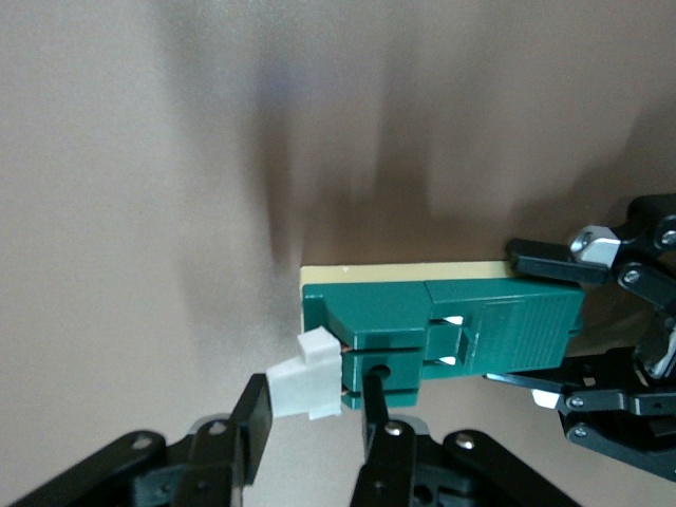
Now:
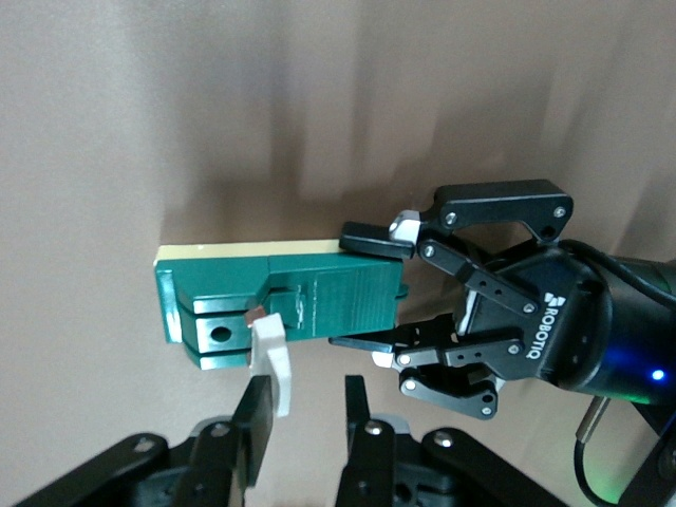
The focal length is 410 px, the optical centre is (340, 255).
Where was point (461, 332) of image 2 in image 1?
[655, 374]
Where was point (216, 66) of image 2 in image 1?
[382, 64]
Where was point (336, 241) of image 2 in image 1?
[499, 263]
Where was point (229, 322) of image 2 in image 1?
[390, 360]
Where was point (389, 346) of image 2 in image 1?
[557, 386]
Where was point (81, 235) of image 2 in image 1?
[223, 256]
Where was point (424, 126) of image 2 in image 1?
[616, 125]
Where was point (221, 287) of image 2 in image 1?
[381, 319]
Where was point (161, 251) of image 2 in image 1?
[304, 273]
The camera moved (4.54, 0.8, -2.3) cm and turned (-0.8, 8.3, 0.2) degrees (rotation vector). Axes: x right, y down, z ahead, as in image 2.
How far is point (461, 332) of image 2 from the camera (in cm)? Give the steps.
In image 1: (655, 374)
Lens distortion: small
With the camera's turn undone = (655, 374) rotated by (0.8, -8.3, -0.2) degrees = (569, 356)
Parallax in x = 569 - 461 = 108 px
Pixels from centre = 569 - 340 = 229 px
Depth = (focal length * move right - pixels from centre * move ahead) / parallax = (410 * 4.54 - 229 * (-2.3)) / 108 = (1861.4 - (-526.7)) / 108 = 2388.1 / 108 = 22.1 cm
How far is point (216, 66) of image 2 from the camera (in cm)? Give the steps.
In image 1: (382, 64)
Lens distortion: small
With the camera's turn undone = (382, 64) rotated by (0.8, -8.3, -0.2) degrees = (322, 58)
Parallax in x = 322 - 216 = 106 px
Pixels from centre = 322 - 340 = -18 px
Depth = (focal length * move right - pixels from centre * move ahead) / parallax = (410 * 4.54 - (-18) * (-2.3)) / 106 = (1861.4 - 41.4) / 106 = 1820 / 106 = 17.2 cm
